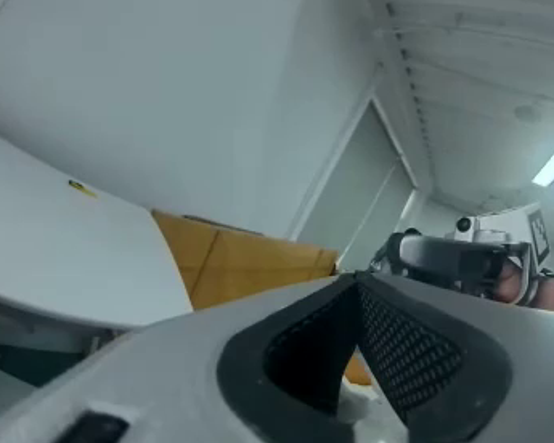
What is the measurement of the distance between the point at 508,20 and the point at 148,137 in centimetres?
213.1

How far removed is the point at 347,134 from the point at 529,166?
245.0 centimetres

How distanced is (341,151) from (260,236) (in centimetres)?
93.2

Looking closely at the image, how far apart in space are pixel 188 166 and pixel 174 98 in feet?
1.067

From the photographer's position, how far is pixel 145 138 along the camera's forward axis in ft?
3.196

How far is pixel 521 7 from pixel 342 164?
2069 millimetres

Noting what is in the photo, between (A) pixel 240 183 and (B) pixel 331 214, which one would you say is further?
(B) pixel 331 214

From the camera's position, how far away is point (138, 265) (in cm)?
59.9

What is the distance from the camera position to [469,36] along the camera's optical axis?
1.006 meters

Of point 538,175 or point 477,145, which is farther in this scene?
point 477,145

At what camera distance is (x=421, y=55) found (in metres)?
1.504

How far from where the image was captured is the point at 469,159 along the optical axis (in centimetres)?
270.7

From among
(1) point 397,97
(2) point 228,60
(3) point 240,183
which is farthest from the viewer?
(1) point 397,97

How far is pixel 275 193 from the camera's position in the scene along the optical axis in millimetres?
1661

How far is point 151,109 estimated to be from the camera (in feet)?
3.047

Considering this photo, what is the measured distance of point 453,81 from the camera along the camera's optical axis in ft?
5.062

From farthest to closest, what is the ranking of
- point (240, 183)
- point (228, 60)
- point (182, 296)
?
point (240, 183)
point (228, 60)
point (182, 296)

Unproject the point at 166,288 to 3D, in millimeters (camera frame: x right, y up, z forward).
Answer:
(-259, -160, 586)

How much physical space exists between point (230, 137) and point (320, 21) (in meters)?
0.902

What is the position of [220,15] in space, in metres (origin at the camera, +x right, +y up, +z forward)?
(-0.307, 0.873, 0.841)

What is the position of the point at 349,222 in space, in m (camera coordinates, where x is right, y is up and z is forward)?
(0.926, -0.034, 3.104)

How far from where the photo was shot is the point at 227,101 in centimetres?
111.1
